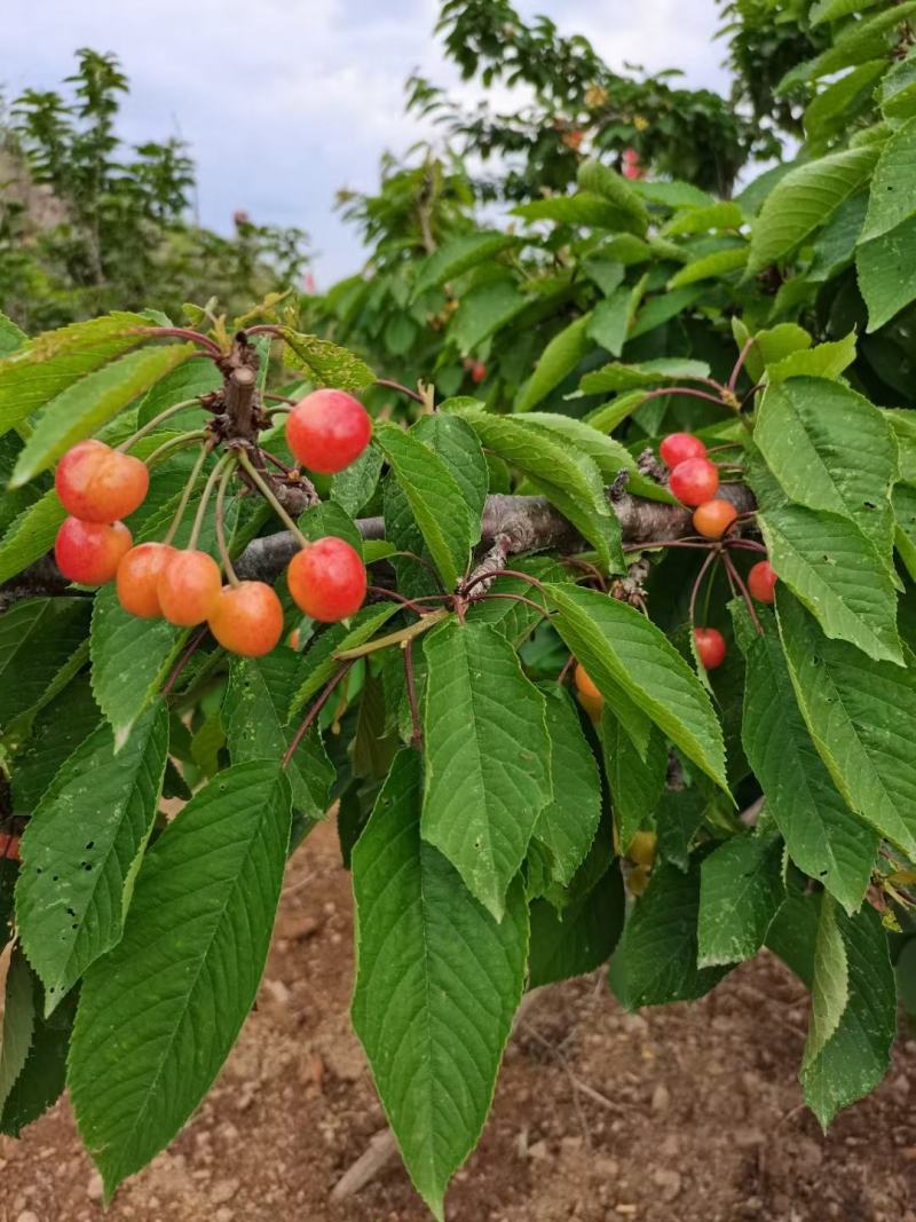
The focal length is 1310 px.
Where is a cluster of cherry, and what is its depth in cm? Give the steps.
Pixel: (192, 568)
Edges: (55, 551), (348, 544)
Apparent span = √((348 − 55)² + (551 − 544)²) = 293 px
True span ≈ 6.9 cm
Depth = focal length × true span / apparent span = 1310 × 6.9 / 293 = 30.8 cm
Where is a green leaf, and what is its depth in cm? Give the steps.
Pixel: (181, 970)
Edges: (108, 1193), (266, 762)
Apparent span = √((266 − 108)² + (1193 − 762)²) = 459 px
True span ≈ 11.6 cm
Depth = focal length × true span / apparent span = 1310 × 11.6 / 459 = 33.1 cm
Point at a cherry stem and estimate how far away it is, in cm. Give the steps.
Pixel: (222, 521)
Edges: (226, 456), (230, 584)
Apparent span = √((230 − 226)² + (584 − 456)²) = 128 px
True span ≈ 3.1 cm
Depth = focal length × true span / apparent span = 1310 × 3.1 / 128 = 31.7 cm
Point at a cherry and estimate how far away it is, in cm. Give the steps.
Pixel: (101, 481)
Edges: (54, 473), (147, 490)
Apparent span = √((147 − 54)² + (490 − 473)²) = 95 px
True span ≈ 2.1 cm
Depth = focal length × true span / apparent span = 1310 × 2.1 / 95 = 29.0 cm
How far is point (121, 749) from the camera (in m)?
0.352
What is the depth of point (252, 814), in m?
0.348
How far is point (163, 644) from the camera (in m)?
0.331
